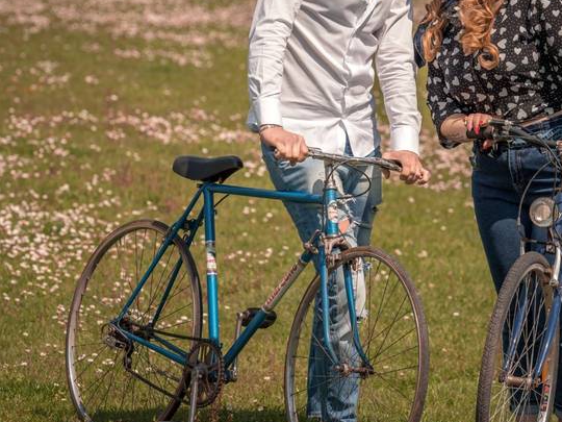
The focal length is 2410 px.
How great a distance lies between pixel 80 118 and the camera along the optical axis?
107 feet

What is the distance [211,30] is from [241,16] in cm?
381

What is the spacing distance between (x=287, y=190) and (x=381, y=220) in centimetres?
1239

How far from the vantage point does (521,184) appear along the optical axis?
12.9 m

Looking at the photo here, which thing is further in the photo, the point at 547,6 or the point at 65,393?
the point at 65,393

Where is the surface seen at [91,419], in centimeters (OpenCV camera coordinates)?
(-114, 124, 1450)

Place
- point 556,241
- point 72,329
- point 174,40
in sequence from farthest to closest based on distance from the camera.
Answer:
1. point 174,40
2. point 72,329
3. point 556,241

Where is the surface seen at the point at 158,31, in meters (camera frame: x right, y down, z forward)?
(-2.38, -3.48, 46.94)

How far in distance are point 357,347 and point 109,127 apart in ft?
64.7

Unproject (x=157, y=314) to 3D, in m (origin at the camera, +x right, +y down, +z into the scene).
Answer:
(-0.71, 0.59, 13.87)

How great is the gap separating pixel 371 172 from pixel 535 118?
97 cm

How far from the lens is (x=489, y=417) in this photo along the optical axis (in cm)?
1136

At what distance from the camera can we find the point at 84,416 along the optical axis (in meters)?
14.4

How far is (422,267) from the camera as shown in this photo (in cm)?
2230

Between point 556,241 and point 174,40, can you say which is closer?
point 556,241

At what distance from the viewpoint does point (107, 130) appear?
31484 millimetres

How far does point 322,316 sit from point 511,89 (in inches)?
64.4

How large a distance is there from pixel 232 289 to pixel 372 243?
294 centimetres

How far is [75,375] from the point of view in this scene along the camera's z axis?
47.6 feet

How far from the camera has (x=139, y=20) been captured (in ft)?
162

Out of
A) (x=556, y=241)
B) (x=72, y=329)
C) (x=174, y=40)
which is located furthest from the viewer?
(x=174, y=40)

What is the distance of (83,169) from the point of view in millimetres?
27585

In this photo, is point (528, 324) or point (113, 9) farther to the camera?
point (113, 9)
